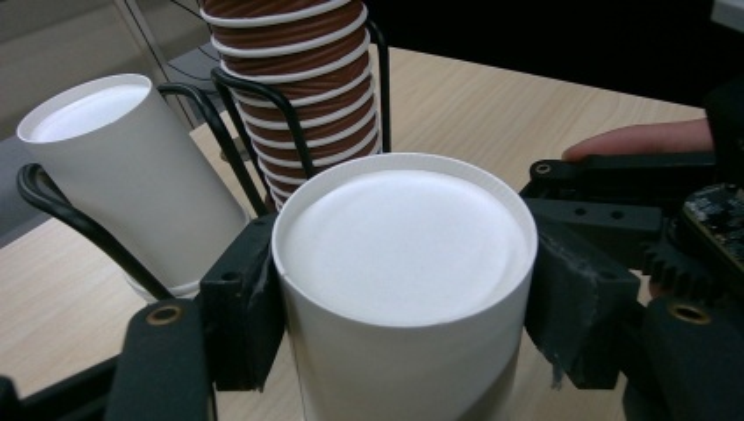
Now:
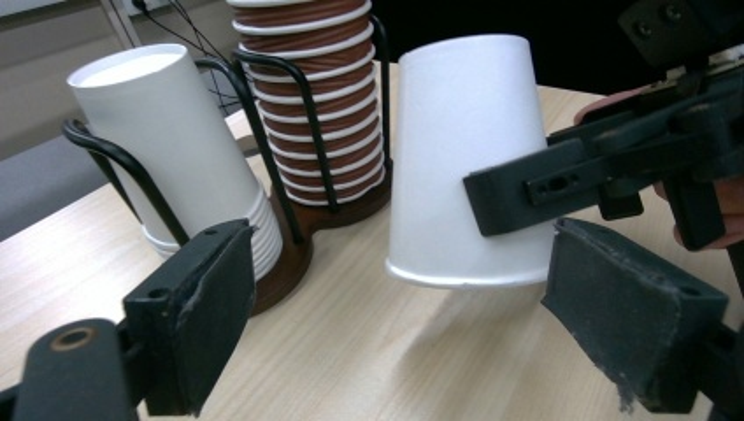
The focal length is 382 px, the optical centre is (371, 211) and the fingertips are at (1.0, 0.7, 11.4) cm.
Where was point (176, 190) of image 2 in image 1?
[149, 246]
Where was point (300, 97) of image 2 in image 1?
[286, 123]
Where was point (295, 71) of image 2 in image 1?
[278, 98]
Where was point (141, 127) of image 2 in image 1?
[103, 181]
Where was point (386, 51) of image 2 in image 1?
[385, 44]
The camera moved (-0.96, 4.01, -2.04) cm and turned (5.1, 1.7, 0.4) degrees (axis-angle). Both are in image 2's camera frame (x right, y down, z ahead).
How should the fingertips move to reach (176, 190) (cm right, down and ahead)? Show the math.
Same point in image 1: (149, 246)
Lens distortion: small
With the camera's turn undone = (149, 246) rotated by (-5.1, -1.7, -0.4) degrees = (131, 283)
Parallax in y = 283 - 190 = 93 px
Pixels from centre = 283 - 211 = 72 px
Depth = (focal length * move down - pixels from centre * move ahead) / parallax = (382 * 4.01 - 72 * (-2.04)) / 93 = (1531.82 - (-146.88)) / 93 = 1678.7 / 93 = 18.1 cm
Right of the camera = (x - centre x) * depth / focal length = (176 - 371) * 18.1 / 382 = -9.2 cm
Down from the camera = (y - centre y) * depth / focal length = (190 - 211) * 18.1 / 382 = -1.0 cm
From the fingertips = (right, down, depth) - fingertips = (-9.2, -1.0, 18.1) - (1.0, 0.7, 11.4) = (-10.2, -1.7, 6.7) cm
Would closing now pinch that exact spot? no
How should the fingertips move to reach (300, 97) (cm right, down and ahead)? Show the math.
Same point in image 1: (286, 123)
Lens distortion: small
With the camera's turn undone = (286, 123) rotated by (-5.1, -1.7, -0.4) degrees = (275, 158)
Parallax in y = 158 - 97 = 61 px
Pixels from centre = 158 - 211 = -53 px
Depth = (focal length * move down - pixels from centre * move ahead) / parallax = (382 * 4.01 - (-53) * (-2.04)) / 61 = (1531.82 - 108.12) / 61 = 1423.7 / 61 = 23.3 cm
Right of the camera = (x - centre x) * depth / focal length = (300 - 371) * 23.3 / 382 = -4.3 cm
Down from the camera = (y - centre y) * depth / focal length = (97 - 211) * 23.3 / 382 = -7.0 cm
From the fingertips = (right, down, depth) - fingertips = (-4.3, -7.0, 23.3) - (1.0, 0.7, 11.4) = (-5.3, -7.7, 11.9) cm
Would closing now pinch that exact spot? no
